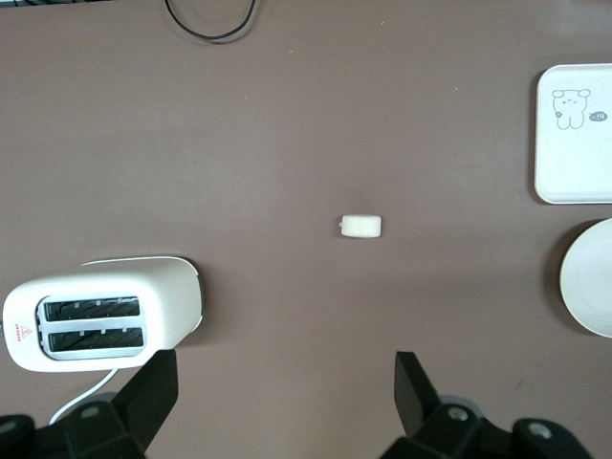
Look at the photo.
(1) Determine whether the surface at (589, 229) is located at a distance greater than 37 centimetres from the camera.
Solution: yes
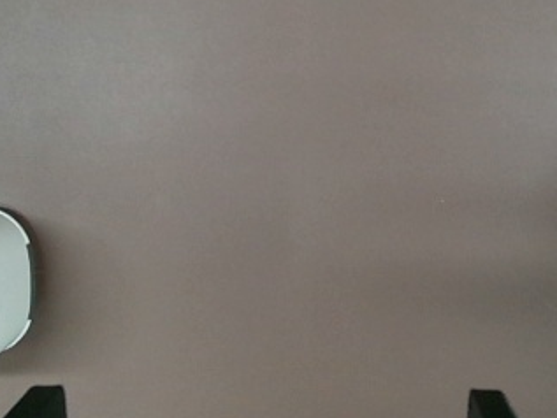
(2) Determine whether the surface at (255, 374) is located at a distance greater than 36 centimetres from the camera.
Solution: yes
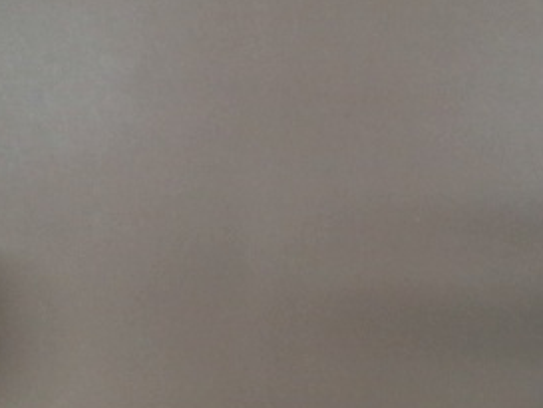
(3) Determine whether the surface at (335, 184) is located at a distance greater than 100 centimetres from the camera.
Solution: no
